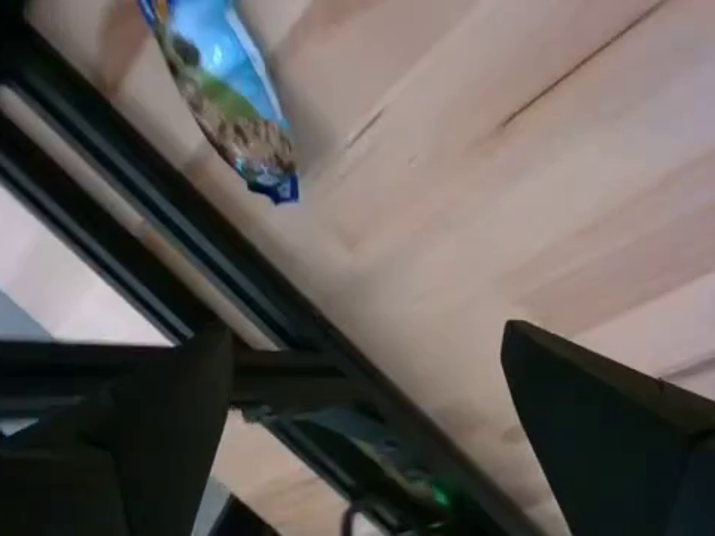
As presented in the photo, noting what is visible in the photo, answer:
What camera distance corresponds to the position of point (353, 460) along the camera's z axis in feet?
0.879

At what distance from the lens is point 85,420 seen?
0.063 metres

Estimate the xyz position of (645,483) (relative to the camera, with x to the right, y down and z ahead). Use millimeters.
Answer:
(39, 29, 68)

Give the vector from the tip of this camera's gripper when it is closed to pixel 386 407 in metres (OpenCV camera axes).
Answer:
(0.009, 0.053, 0.137)

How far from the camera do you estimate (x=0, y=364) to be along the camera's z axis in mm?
135

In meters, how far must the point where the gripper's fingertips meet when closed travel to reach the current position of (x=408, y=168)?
0.107

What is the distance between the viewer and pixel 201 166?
225 millimetres

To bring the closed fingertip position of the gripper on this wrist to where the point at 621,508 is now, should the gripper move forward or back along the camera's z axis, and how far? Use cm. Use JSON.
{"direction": "back", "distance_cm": 3.7}

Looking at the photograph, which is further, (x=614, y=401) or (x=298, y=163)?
(x=298, y=163)

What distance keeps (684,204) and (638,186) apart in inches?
0.67

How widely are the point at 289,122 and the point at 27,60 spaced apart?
0.125 meters

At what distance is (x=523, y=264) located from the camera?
20.6cm

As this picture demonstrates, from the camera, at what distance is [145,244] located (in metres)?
0.246

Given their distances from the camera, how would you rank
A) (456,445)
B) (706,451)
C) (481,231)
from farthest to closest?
(456,445)
(481,231)
(706,451)

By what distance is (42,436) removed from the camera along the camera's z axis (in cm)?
5.9

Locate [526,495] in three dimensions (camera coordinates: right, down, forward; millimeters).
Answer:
(93, 125, 271)

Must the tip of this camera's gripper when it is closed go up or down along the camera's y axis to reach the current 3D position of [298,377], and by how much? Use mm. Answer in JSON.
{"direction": "down", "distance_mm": 32}

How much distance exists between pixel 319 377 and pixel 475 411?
8.5cm

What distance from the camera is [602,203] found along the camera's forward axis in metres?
0.186

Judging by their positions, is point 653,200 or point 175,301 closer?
point 653,200

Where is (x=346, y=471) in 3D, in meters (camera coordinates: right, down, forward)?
(-0.007, 0.113, 0.270)

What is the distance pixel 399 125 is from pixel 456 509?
208 millimetres

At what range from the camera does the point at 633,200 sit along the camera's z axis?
0.182m

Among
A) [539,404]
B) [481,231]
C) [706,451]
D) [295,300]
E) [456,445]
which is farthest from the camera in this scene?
[456,445]

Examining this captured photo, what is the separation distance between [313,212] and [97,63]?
120 mm

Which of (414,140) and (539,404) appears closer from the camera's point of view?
(539,404)

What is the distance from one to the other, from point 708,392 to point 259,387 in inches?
7.47
